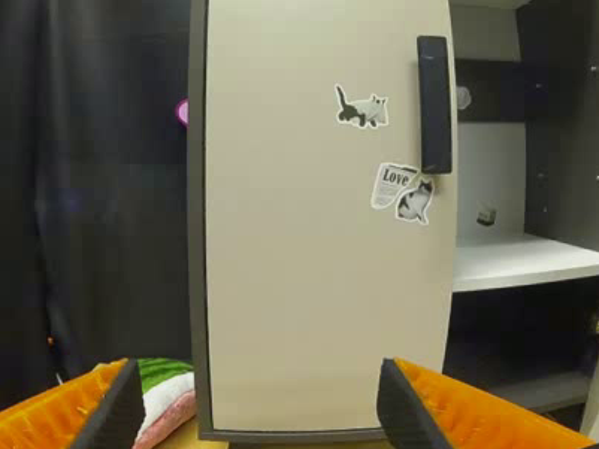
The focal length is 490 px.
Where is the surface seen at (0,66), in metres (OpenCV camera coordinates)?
(-0.565, -0.323, 0.725)

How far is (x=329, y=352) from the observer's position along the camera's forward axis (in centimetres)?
49.5

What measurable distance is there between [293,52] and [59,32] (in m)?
0.688

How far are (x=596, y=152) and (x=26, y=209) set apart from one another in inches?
39.92

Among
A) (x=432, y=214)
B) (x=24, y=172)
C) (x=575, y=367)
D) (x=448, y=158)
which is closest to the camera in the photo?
(x=448, y=158)

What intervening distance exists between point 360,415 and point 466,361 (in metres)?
0.321

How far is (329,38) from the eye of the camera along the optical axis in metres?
0.436

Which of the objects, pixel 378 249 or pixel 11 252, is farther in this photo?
pixel 11 252

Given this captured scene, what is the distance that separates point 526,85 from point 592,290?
418mm

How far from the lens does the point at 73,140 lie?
2.870 ft

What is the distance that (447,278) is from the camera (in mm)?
483

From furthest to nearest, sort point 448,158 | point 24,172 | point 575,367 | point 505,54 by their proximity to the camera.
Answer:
point 24,172, point 505,54, point 575,367, point 448,158

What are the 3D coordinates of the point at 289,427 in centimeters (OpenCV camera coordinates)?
(-0.7, 27.3, 51.7)

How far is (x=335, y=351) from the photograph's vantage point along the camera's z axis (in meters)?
0.495

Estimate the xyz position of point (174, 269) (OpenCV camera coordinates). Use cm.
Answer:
(-25.2, 10.8, 94.2)

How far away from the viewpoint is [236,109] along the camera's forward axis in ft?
1.461

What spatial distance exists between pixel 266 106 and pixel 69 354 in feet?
2.848

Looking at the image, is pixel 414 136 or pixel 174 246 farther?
pixel 174 246

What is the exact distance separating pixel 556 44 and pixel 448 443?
2.411 ft

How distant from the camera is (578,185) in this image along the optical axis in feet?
2.031

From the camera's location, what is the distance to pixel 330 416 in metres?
0.513

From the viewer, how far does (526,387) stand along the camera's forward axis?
64.1cm

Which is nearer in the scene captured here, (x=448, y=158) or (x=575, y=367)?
(x=448, y=158)
